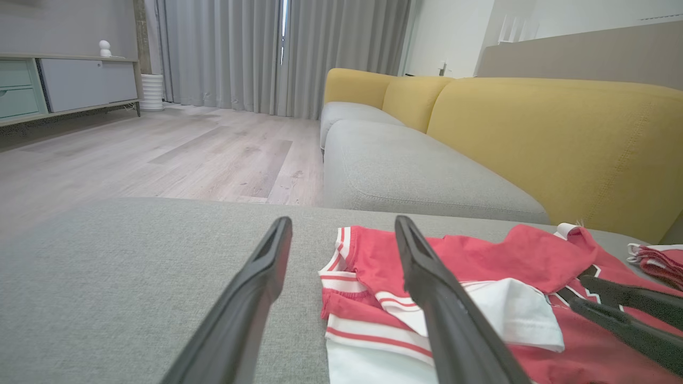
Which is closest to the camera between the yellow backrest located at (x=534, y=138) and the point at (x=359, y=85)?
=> I'd say the yellow backrest located at (x=534, y=138).
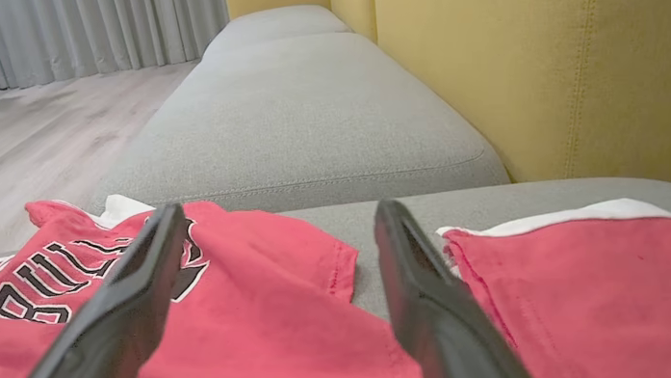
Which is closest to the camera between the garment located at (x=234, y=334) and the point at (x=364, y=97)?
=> I'd say the garment located at (x=234, y=334).
